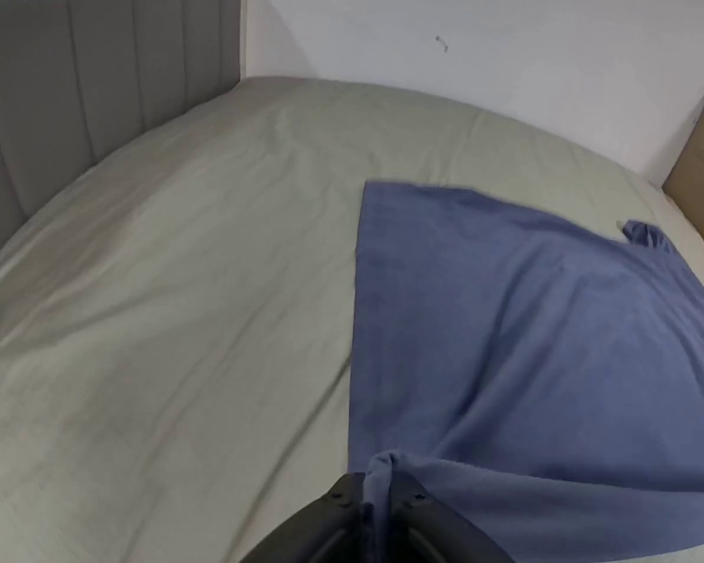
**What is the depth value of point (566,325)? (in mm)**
Maybe 283 millimeters.

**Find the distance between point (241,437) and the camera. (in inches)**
Looks like 7.4 inches.

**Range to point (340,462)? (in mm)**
182 millimeters from the camera.

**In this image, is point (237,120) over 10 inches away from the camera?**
yes

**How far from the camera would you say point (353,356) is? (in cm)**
The depth is 23.9 centimeters.

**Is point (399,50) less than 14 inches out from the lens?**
no

